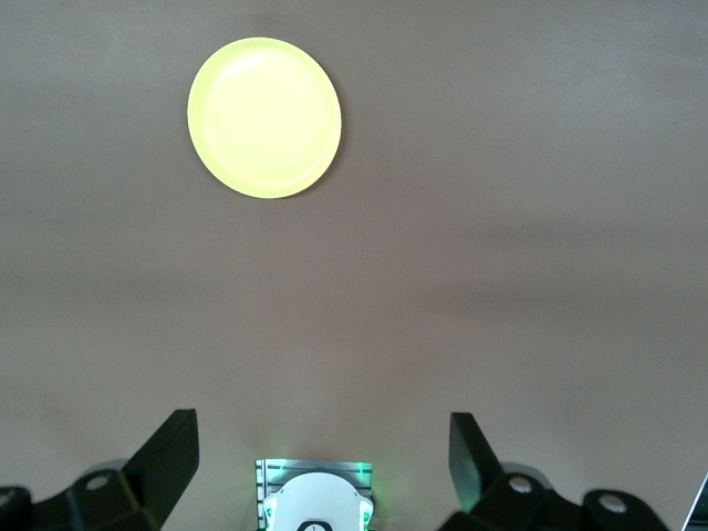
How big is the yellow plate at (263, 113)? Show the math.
True size ≈ 18.7 cm
Edge pixels: (207, 60), (321, 174)
Size in the image = √((321 - 207)² + (174 - 60)²) = 161 px
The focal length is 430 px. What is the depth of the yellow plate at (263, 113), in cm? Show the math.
Distance from the camera = focal length · true size / size in the image = 430 · 18.7 / 161 = 49.9 cm
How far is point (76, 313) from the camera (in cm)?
62.1
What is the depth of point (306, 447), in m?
0.705
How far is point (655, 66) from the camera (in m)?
0.514
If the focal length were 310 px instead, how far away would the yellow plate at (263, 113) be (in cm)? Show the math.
Distance from the camera = focal length · true size / size in the image = 310 · 18.7 / 161 = 36.0 cm
